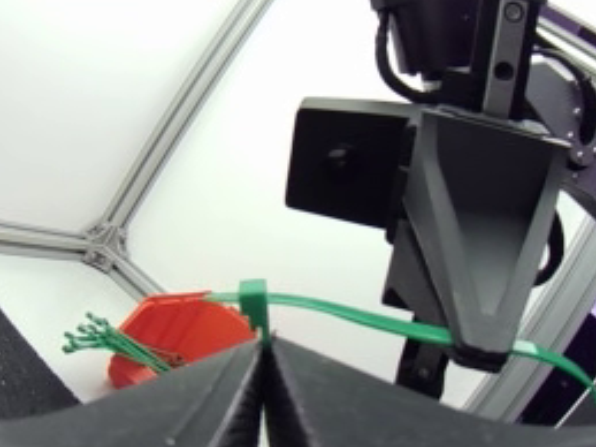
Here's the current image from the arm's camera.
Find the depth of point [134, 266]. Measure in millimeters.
It's 946 mm away.
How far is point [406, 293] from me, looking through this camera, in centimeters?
16 cm, roughly.
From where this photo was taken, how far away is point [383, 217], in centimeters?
21 cm.
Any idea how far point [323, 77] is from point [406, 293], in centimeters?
The distance is about 79 cm.
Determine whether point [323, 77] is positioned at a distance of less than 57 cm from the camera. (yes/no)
no
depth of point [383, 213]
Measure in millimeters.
Around 207 mm.
